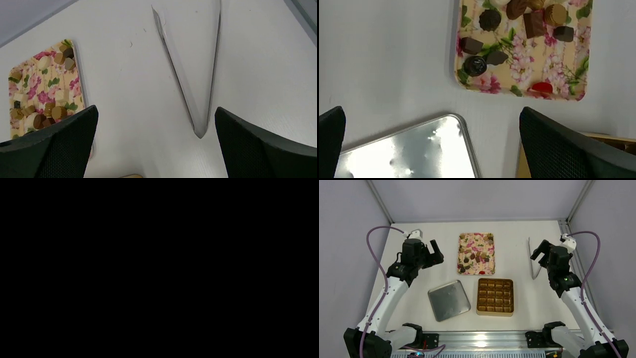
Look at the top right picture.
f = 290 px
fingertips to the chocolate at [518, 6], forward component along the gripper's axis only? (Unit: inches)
9.5 in

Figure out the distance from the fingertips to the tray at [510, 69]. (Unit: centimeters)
26.8 cm

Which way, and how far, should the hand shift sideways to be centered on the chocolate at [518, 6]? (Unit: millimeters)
Right 113 mm

